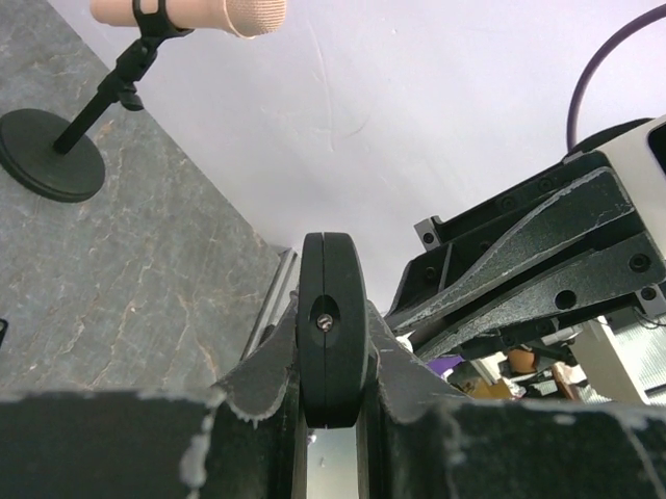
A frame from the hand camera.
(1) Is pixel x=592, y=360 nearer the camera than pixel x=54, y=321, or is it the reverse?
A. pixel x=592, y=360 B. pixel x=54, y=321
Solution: B.
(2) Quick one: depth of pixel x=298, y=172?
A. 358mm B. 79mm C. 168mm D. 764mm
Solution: D.
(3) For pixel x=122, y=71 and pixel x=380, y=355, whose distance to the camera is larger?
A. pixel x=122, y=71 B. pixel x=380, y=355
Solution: A.
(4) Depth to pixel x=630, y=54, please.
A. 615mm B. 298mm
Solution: A.
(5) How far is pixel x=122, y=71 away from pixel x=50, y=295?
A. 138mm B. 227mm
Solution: B.
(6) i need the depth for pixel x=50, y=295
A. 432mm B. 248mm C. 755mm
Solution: A.
